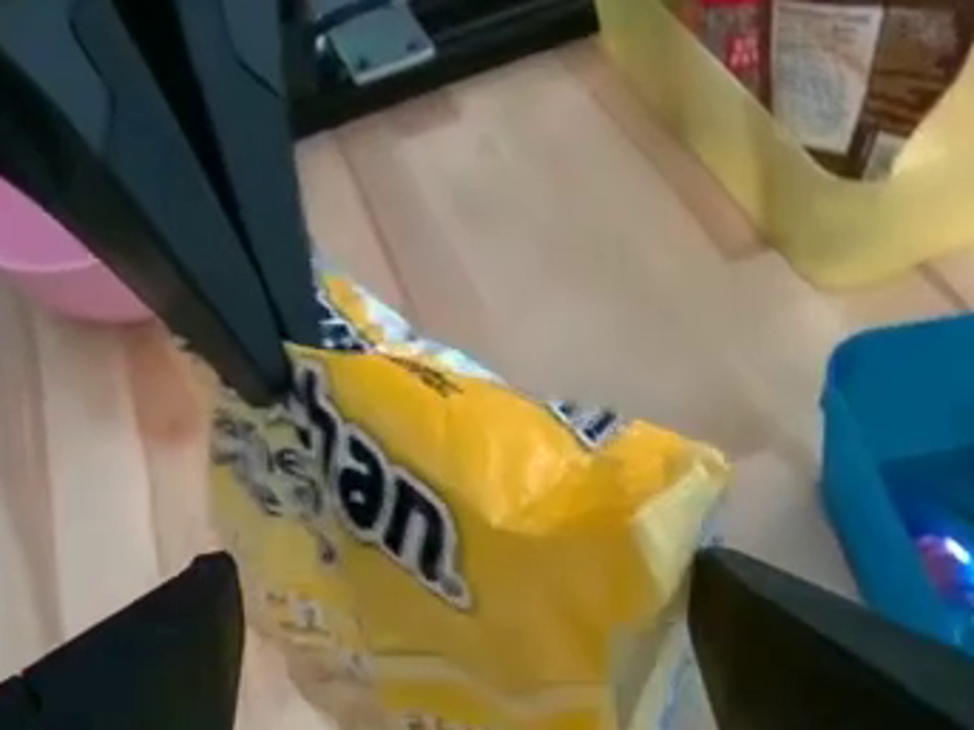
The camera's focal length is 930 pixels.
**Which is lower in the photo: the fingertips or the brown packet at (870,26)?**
the fingertips

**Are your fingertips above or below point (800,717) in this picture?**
above

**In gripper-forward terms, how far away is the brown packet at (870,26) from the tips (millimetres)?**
285

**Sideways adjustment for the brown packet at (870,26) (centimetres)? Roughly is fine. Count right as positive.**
+17

